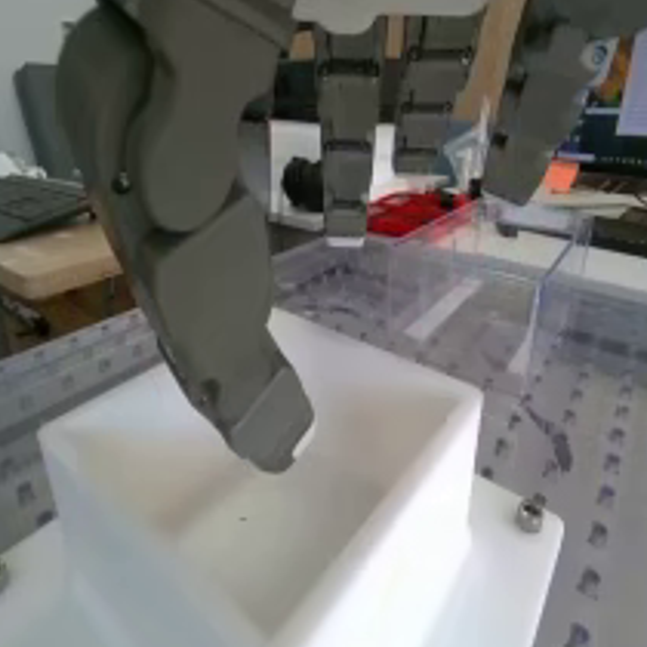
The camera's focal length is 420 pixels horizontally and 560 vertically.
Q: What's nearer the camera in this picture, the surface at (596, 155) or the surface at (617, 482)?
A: the surface at (617, 482)
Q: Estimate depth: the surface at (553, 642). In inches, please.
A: approximately 5.7 inches
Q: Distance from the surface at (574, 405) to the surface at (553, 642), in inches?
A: approximately 5.6 inches
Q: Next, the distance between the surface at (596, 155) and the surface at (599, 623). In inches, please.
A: approximately 39.6 inches
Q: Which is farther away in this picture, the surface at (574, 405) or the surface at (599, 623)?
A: the surface at (574, 405)
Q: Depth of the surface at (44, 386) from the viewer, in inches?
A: approximately 10.8 inches
